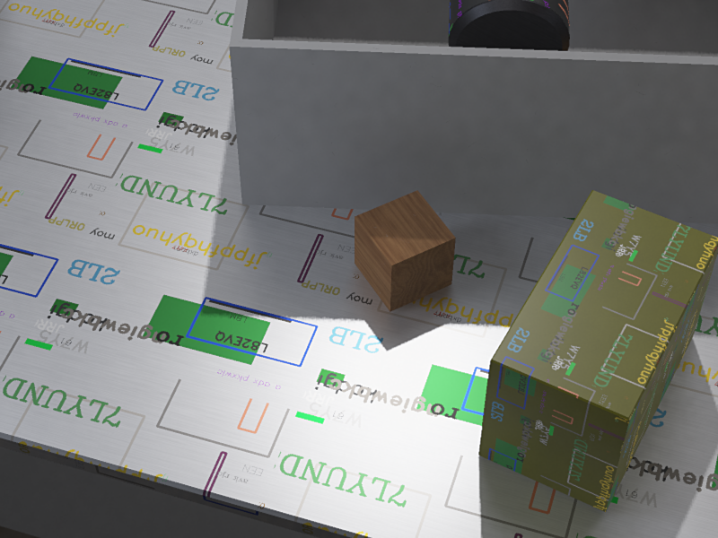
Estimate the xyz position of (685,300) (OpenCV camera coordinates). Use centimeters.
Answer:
(15.4, 1.5, 70.5)

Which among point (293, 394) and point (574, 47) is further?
point (574, 47)

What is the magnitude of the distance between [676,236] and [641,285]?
0.123 ft

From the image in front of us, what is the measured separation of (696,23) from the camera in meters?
0.95

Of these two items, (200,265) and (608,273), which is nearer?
(608,273)

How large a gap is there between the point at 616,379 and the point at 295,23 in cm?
37.5

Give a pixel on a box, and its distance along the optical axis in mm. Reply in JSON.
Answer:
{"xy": [595, 349], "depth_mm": 686}

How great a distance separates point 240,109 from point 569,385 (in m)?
0.24

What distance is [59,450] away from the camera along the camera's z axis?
2.448ft

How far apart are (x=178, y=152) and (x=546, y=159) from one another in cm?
21.9

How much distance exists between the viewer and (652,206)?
0.84 m

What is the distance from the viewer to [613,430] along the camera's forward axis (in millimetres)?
674

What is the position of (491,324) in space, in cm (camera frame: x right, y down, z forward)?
(7.1, 3.0, 79.8)

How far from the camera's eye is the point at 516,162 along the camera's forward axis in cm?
81.4

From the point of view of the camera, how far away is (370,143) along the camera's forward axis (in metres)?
0.81

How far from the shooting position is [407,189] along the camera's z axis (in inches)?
32.88

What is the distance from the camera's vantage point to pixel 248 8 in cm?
78.5

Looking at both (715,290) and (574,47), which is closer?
(715,290)
